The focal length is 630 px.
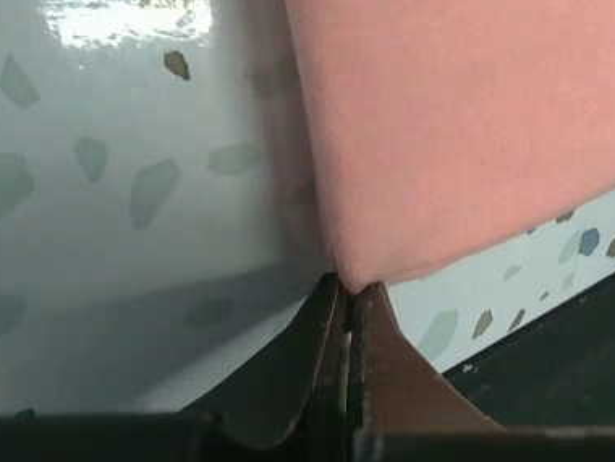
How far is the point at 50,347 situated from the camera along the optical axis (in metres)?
0.13

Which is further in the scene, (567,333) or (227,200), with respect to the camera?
(567,333)

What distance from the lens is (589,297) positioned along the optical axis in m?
0.25

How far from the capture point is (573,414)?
0.925 feet

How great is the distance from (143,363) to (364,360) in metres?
0.06

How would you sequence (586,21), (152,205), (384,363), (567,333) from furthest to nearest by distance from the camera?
(567,333) → (586,21) → (152,205) → (384,363)

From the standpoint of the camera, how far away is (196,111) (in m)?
0.12

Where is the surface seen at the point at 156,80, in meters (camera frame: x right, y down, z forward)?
(-0.026, -0.027, 0.113)

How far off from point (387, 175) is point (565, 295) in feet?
0.47

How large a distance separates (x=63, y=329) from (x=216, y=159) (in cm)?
4.2

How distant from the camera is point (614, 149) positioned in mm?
168

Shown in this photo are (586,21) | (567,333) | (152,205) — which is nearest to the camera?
(152,205)

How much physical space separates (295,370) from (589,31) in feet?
0.38

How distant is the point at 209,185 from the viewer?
129 millimetres

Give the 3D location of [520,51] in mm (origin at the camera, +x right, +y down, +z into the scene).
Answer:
(49, -41, 137)

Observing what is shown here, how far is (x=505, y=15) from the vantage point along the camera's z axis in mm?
132

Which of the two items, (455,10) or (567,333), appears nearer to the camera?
(455,10)

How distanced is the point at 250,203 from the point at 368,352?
5.1 centimetres

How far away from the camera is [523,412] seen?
0.25 meters

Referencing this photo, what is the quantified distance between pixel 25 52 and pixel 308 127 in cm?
5.6

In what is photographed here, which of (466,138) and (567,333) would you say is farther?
(567,333)

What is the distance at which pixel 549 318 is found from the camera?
0.24m

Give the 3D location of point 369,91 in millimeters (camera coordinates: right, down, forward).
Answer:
(12, -27, 120)
